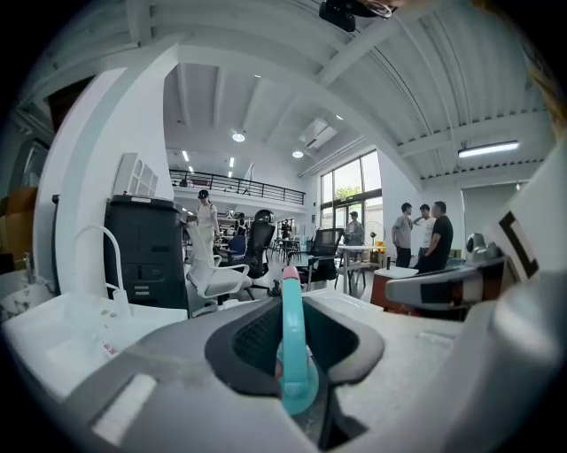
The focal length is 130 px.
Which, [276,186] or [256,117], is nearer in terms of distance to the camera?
[256,117]

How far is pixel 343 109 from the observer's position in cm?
114.5

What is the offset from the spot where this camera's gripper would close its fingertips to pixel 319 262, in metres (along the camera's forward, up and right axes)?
(1.444, -0.360, 0.396)

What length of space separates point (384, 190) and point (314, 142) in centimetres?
301.9

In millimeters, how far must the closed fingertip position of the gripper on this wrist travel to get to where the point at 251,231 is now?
1343

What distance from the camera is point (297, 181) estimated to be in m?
6.80

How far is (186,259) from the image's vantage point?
3.20 metres

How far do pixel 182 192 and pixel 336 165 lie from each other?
6.63 m

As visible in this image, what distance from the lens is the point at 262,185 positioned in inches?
239.19

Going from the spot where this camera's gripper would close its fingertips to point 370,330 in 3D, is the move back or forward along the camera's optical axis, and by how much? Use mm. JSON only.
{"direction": "back", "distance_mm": 56}

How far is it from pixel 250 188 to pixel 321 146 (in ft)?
12.39

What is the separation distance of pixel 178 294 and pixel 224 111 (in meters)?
6.38

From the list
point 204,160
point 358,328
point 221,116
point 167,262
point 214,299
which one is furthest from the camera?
point 204,160

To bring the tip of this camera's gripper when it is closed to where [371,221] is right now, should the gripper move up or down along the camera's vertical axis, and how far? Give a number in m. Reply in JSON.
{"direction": "up", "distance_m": 0.274}

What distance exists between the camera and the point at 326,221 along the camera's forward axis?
19.156ft

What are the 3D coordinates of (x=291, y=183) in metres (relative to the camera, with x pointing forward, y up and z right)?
(6.688, 2.307, 0.273)

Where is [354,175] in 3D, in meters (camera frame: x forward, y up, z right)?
(4.648, 2.041, 2.673)

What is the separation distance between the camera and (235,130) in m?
4.93

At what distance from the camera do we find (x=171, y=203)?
2.405ft

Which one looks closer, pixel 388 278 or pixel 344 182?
pixel 388 278

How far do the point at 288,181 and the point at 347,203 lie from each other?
3188mm

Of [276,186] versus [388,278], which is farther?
[276,186]

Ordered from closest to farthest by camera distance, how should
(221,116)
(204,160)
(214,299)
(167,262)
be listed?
1. (167,262)
2. (214,299)
3. (221,116)
4. (204,160)

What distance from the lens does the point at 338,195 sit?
5.33 m

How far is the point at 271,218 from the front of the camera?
1.61m

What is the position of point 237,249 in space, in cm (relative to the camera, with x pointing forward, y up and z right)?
(250.8, -41.1, -93.4)

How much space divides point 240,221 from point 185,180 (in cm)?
360.5
